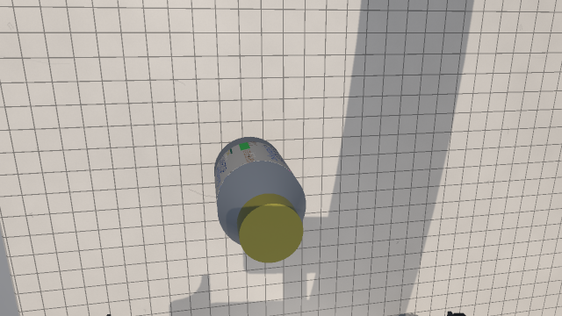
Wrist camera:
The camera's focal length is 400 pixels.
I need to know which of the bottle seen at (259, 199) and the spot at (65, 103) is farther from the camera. spot at (65, 103)
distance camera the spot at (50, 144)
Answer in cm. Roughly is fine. 25
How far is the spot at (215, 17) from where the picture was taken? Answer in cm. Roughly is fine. 25
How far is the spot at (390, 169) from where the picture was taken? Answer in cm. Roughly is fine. 30
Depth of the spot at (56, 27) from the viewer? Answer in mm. 233
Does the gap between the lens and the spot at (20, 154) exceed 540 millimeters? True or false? False.
